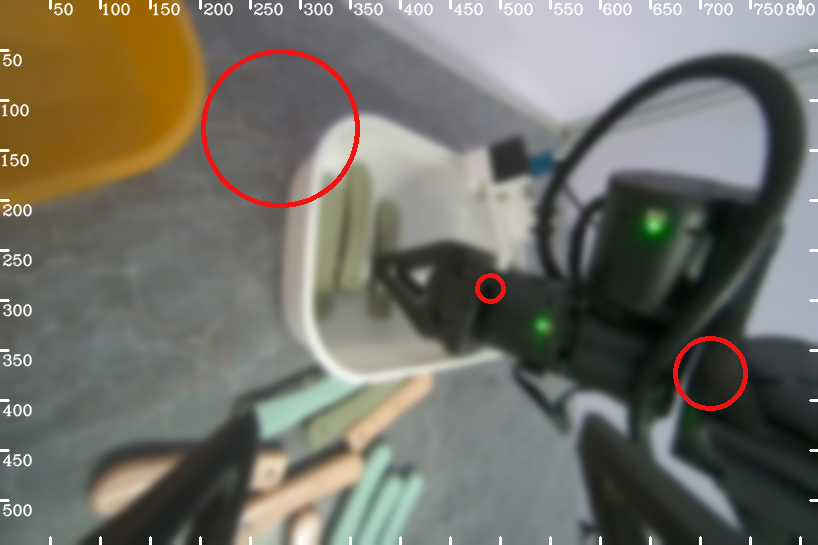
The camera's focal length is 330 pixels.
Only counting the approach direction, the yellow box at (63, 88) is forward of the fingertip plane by 12.0 cm.
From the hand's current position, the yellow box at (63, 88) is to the left.
